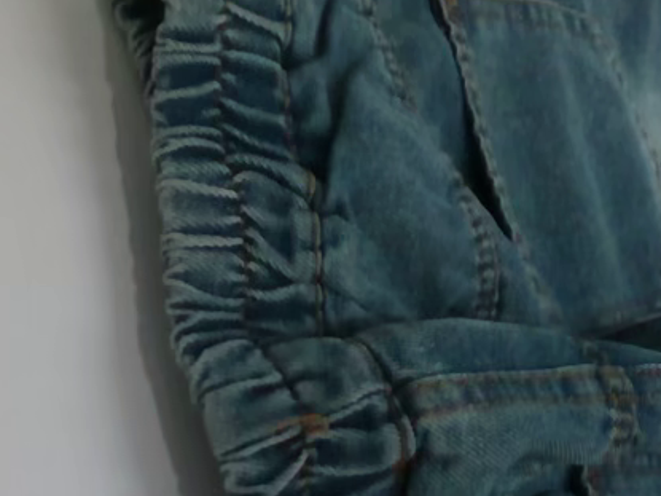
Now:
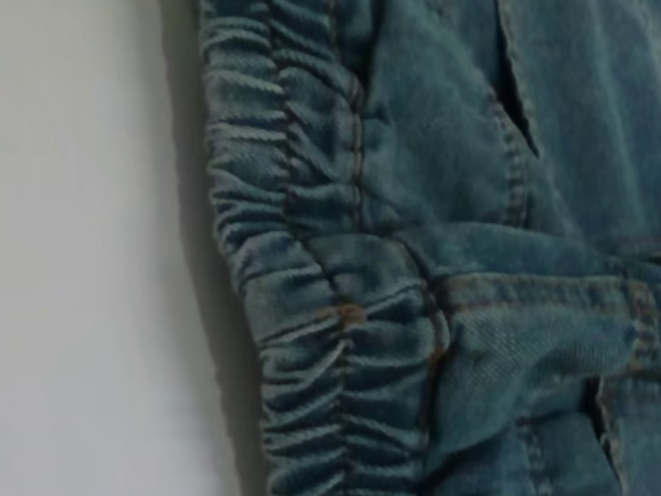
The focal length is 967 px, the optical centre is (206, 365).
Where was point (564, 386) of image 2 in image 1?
[546, 471]
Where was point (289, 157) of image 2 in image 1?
[246, 261]
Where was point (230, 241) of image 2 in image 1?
[187, 353]
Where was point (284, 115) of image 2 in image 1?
[240, 220]
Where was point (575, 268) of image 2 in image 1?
[546, 359]
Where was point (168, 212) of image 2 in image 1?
[124, 324]
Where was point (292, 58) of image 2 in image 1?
[246, 162]
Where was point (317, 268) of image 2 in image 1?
[278, 377]
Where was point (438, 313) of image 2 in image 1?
[403, 418]
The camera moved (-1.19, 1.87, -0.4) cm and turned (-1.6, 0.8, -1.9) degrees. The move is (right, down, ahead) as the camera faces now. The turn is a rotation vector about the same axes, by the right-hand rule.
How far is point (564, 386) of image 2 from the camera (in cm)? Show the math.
Same point in image 1: (546, 471)
Lens distortion: small
Without the rotation = (546, 471) rotated by (1.6, -0.8, 1.9) degrees = (527, 454)
Shift in y = 454 - 386 = 68 px
Pixels from centre = 454 - 365 = 89 px
Depth = (focal length * move down - pixels from centre * move ahead) / shift = (967 * 1.87 - 89 * (-0.4)) / 68 = (1808.29 - (-35.6)) / 68 = 1843.89 / 68 = 27.1 cm
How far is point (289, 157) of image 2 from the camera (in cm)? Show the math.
Same point in image 1: (246, 261)
Lens distortion: small
Without the rotation = (246, 261) rotated by (1.6, -0.8, 1.9) degrees = (236, 235)
Shift in y = 235 - 157 = 78 px
Pixels from centre = 235 - 365 = -130 px
Depth = (focal length * move down - pixels from centre * move ahead) / shift = (967 * 1.87 - (-130) * (-0.4)) / 78 = (1808.29 - 52) / 78 = 1756.29 / 78 = 22.5 cm
